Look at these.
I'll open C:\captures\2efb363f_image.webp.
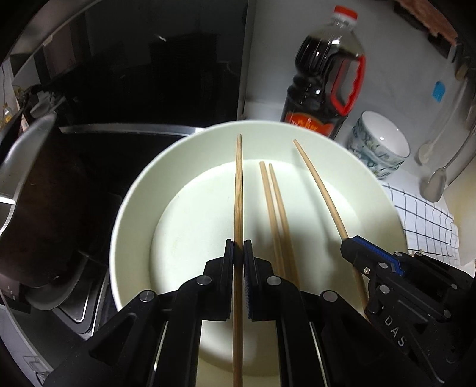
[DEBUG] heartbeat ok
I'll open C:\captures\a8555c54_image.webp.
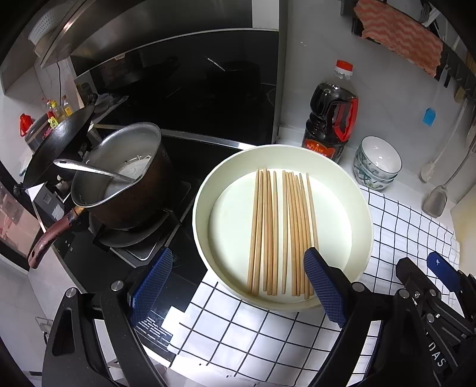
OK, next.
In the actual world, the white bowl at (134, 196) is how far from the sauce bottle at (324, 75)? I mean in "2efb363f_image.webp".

25.7 cm

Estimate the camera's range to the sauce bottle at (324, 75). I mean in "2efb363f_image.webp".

17.4 cm

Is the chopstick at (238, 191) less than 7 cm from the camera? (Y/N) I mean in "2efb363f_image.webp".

N

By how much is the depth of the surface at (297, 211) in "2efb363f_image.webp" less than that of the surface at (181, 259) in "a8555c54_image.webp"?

9.0 cm

